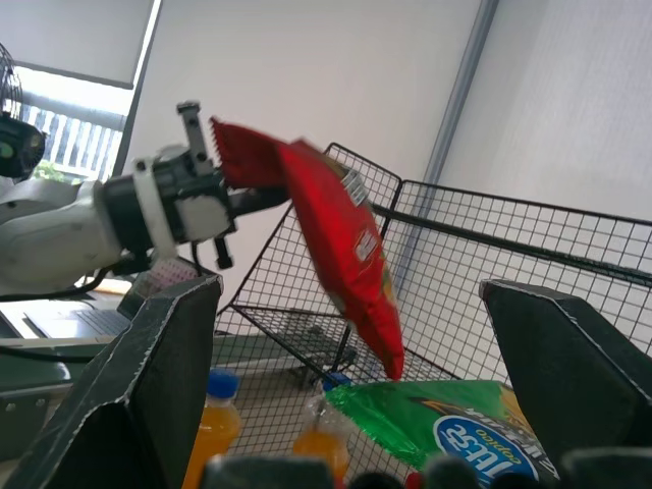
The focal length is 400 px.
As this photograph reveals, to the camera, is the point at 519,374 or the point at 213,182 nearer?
the point at 519,374

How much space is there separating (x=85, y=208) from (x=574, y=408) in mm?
258

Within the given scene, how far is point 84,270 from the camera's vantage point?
253 millimetres

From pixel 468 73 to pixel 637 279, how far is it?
0.794 meters

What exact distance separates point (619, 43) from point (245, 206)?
77.5 cm

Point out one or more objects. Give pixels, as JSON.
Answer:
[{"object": "red bag", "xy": [342, 256]}]

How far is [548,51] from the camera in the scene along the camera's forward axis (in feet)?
2.542

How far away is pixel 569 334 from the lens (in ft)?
0.235

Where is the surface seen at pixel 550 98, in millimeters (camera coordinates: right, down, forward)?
(430, -278, 756)

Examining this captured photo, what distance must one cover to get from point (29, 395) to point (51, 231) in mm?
233

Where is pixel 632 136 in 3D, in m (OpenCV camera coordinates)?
(0.503, -0.179, 0.651)

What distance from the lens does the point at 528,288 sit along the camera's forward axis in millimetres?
88

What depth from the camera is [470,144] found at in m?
0.847

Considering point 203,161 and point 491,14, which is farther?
point 491,14

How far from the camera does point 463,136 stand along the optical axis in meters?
0.858

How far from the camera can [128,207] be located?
0.254 meters

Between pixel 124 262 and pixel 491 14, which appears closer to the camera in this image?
pixel 124 262

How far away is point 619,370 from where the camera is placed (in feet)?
0.203
